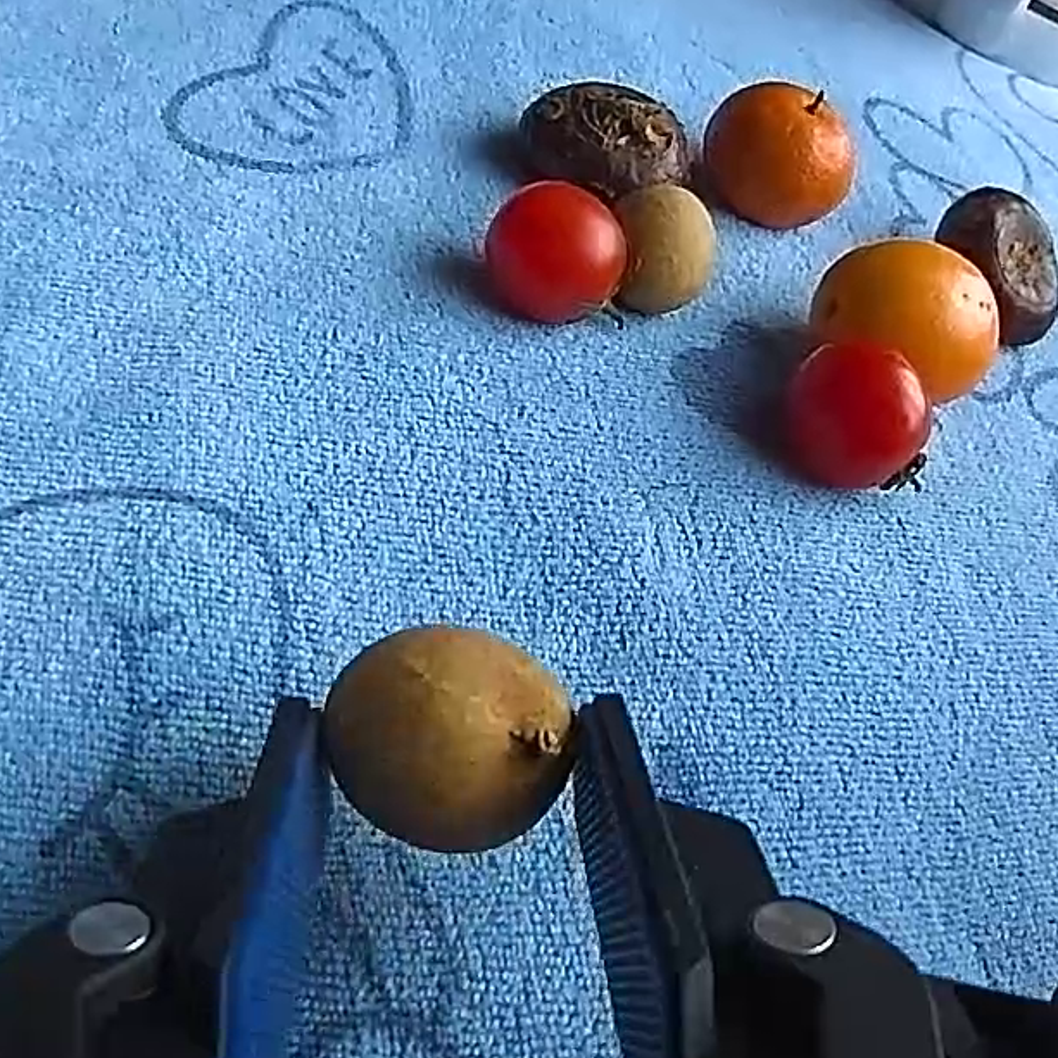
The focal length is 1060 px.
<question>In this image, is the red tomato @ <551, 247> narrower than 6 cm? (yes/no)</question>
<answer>yes</answer>
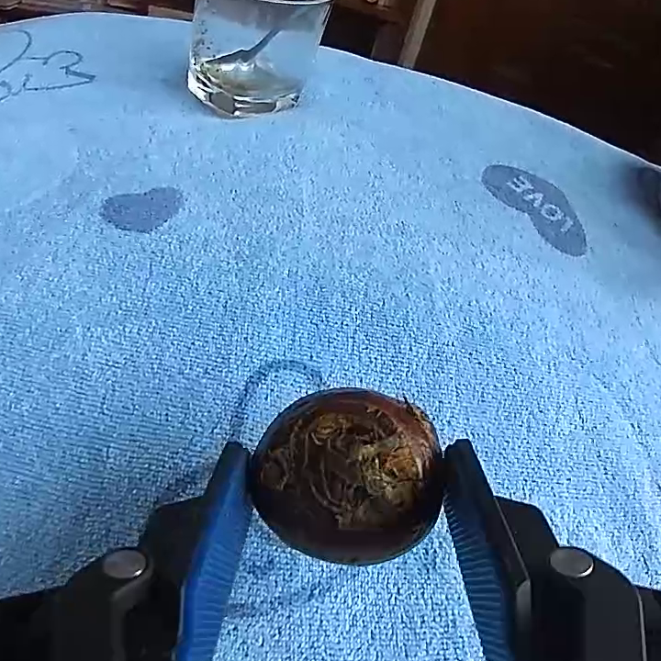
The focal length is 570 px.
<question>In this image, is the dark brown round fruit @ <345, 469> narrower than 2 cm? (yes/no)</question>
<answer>no</answer>
